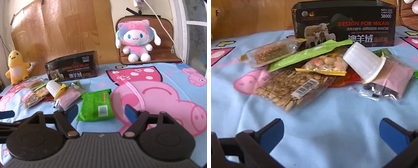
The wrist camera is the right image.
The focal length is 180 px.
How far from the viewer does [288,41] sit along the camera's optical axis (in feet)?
0.957

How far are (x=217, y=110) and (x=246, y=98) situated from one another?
0.045m

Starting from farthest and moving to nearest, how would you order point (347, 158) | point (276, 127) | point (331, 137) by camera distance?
point (331, 137), point (347, 158), point (276, 127)

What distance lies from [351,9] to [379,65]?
0.464ft

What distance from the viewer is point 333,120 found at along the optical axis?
0.189 meters

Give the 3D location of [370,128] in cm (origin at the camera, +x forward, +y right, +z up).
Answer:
(17.5, 5.8, -4.7)

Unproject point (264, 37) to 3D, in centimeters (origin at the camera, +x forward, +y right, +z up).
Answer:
(43.1, -12.7, 11.5)

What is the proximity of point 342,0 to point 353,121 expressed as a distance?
1.053 feet

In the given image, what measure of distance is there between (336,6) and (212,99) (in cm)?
25.5

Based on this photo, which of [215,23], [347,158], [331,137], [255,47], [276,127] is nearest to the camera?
[276,127]

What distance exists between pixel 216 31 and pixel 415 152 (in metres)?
0.595

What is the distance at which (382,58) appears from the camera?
22.1 centimetres

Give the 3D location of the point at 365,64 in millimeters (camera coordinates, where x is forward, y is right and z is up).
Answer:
(216, 63, 24)

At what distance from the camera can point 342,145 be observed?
0.163 m

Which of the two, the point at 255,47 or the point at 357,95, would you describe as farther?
the point at 255,47

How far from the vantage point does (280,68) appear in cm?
27.3

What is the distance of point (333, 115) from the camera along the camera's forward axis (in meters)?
0.196

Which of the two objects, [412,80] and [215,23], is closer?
[412,80]

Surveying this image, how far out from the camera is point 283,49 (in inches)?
11.09

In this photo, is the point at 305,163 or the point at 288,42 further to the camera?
the point at 288,42

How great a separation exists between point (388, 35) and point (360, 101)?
0.185m

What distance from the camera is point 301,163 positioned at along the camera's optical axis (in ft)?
0.497

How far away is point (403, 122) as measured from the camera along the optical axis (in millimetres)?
175
